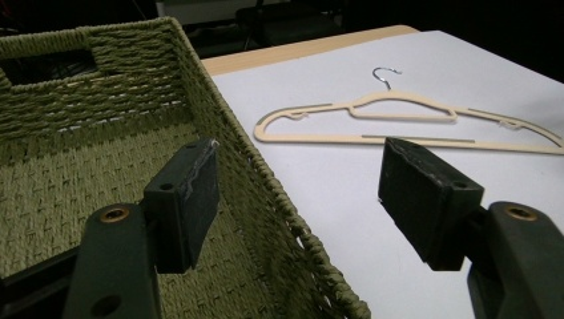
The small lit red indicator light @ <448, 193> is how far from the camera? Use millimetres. The camera can't see the small lit red indicator light from here.
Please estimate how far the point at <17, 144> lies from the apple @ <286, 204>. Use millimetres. I can't answer that: there isn't an apple in the photo.
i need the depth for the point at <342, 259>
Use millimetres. 256 millimeters or so.
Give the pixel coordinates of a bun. I don't see any bun in this image.
